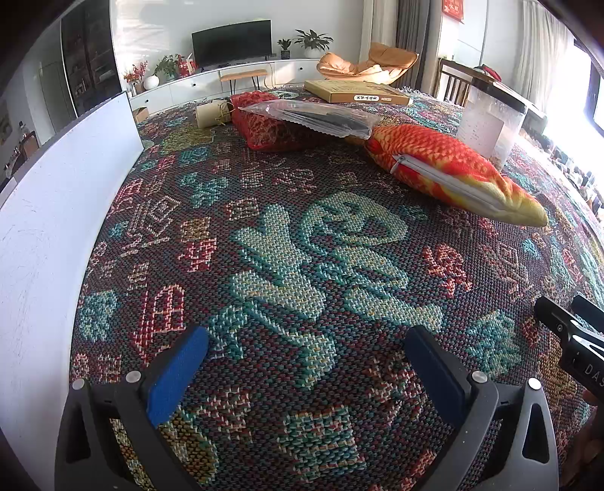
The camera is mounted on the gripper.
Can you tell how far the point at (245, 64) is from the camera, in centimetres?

About 177.6 cm.

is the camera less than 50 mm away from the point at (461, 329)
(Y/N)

N.

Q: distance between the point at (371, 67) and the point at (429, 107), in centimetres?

About 143.3 cm.

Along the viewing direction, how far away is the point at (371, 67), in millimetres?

About 1255 mm.

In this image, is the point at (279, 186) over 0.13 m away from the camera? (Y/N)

Y.

